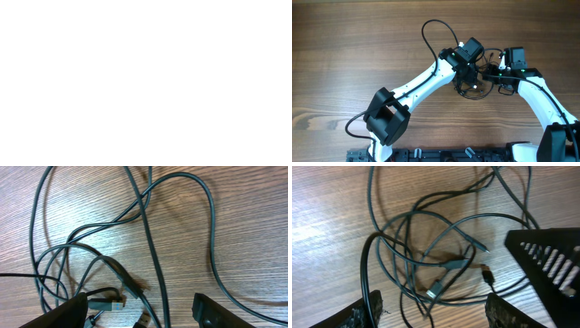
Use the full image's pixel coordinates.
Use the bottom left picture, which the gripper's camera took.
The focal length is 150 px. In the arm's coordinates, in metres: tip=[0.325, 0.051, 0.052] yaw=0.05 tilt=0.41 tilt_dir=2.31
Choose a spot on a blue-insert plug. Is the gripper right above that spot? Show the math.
Blue-insert plug: pixel (108, 305)
Where the gripper would land: (158, 272)
Offset right in the picture: about -0.056 m
Offset up in the picture: about -0.041 m
Picture right, in the arm's axes = (cos(yaw), sin(yaw)) = (cos(0.05), sin(0.05)) = (0.999, 0.050)
Picture up, in the arm's axes = (-sin(yaw), cos(yaw)) = (-0.050, 0.999)
Move = offset right * picture right + offset up * picture up = -0.056 * (0.999, 0.050) + (-0.041) * (-0.050, 0.999) = (-0.054, -0.044) m
Goal = tip + move = (0.325, 0.051) + (-0.054, -0.044) = (0.271, 0.007) m
Length of the move = sqrt((-0.054)^2 + (-0.044)^2) = 0.070 m
Lined up (within 0.02 m)? 0.070 >= 0.02, so no
